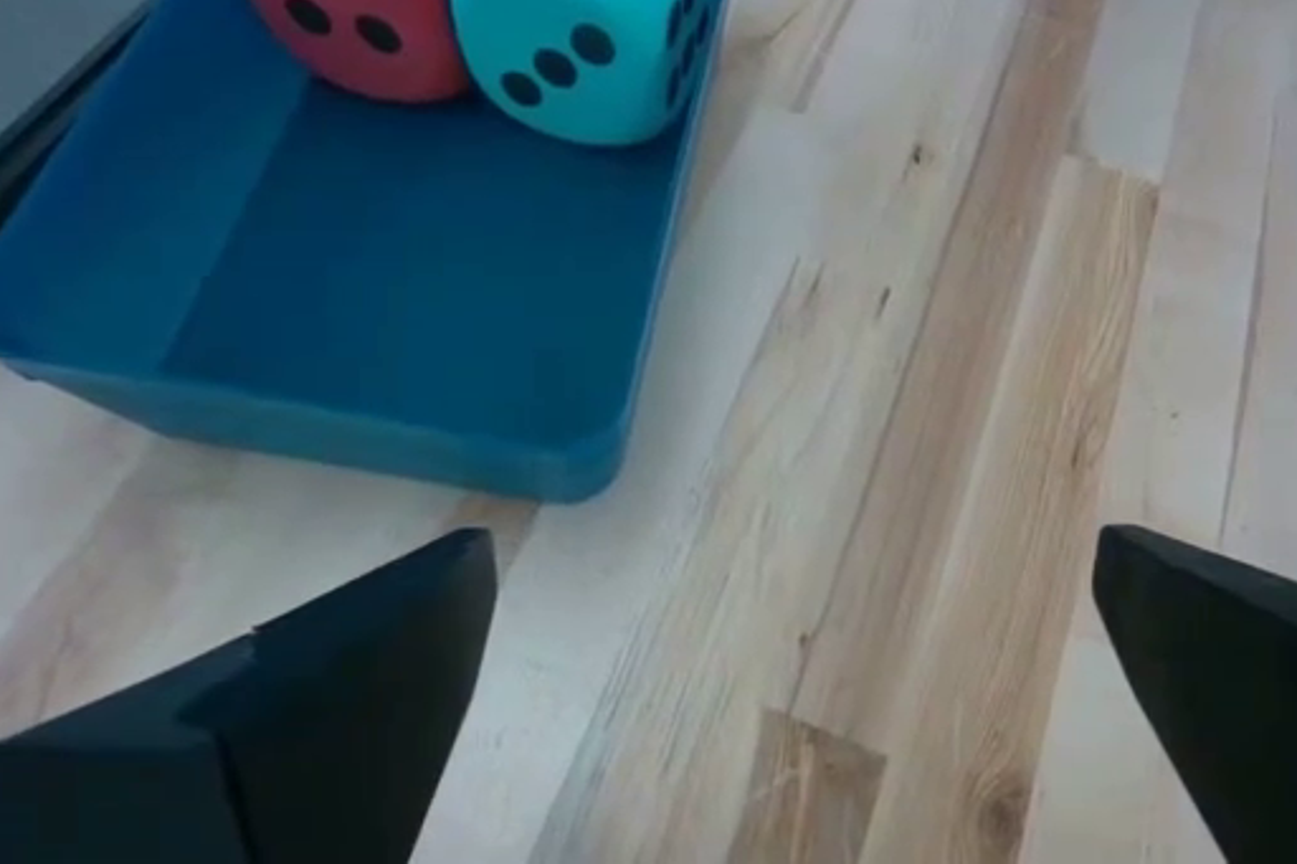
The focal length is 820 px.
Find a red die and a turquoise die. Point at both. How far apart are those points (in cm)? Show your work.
Red die: pixel (353, 6), depth: about 29.7 cm
Turquoise die: pixel (583, 24), depth: about 28.2 cm
Offset in the image plane: about 8.8 cm
Depth offset = 29.7 - 28.2 = 1.5 cm
Straight-line distance = sqrt(offset in the image plane^2 + depth offset^2) = sqrt(8.8^2 + 1.5^2) = 8.9 cm
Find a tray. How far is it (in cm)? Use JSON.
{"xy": [330, 277], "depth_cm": 30.5}
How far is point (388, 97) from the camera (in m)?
0.335
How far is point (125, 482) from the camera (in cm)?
27.0
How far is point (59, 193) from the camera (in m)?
0.242
